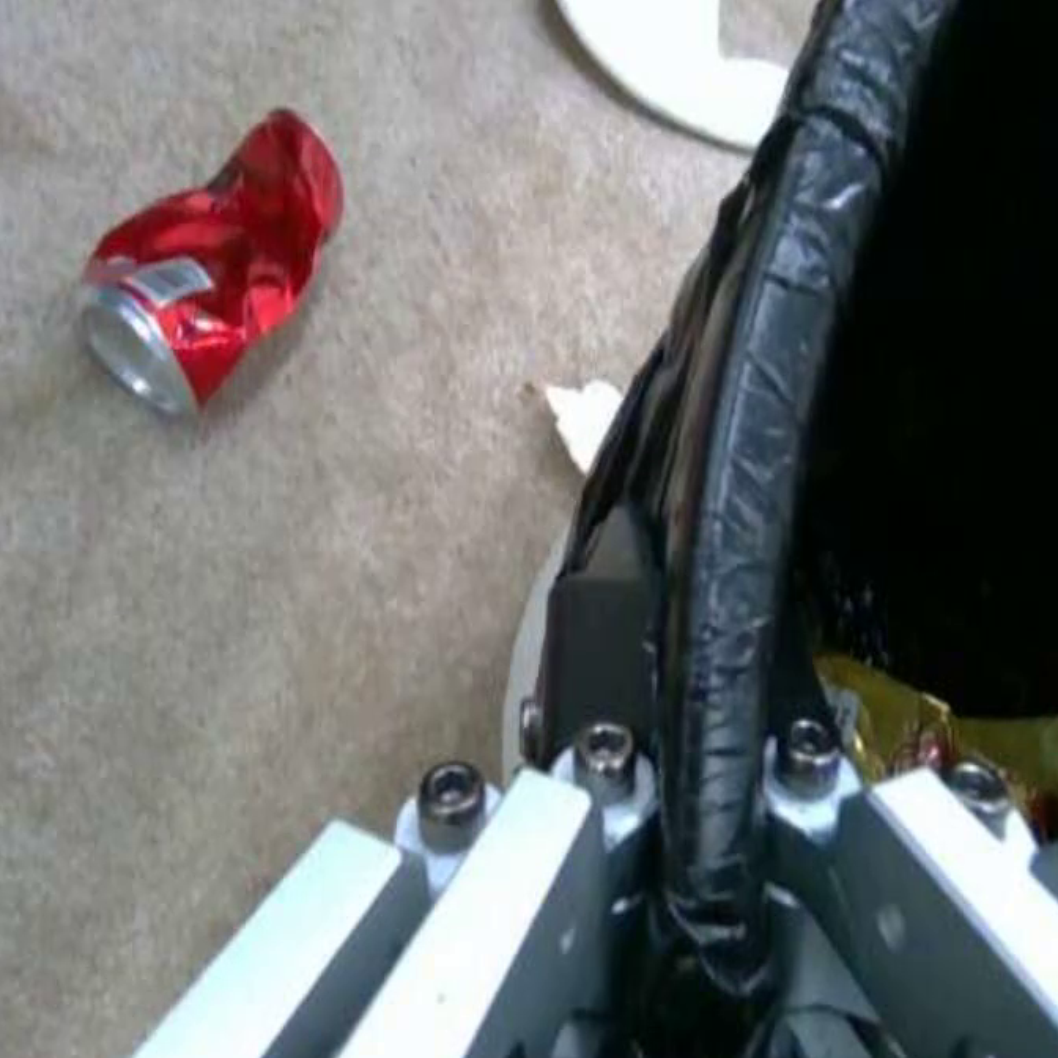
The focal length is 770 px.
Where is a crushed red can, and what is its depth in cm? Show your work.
Location: (210, 266)
Edges: (160, 200), (282, 322)
Apparent size = sqrt((282 - 160)^2 + (322 - 200)^2) = 173 px
Physical size: about 7.5 cm
Distance from the camera = focal length * physical size / apparent size = 770 * 7.5 / 173 = 33.4 cm
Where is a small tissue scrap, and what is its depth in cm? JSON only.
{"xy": [583, 411], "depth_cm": 44.4}
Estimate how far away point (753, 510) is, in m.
0.092
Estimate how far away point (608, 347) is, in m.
0.488
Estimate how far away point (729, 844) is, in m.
0.088
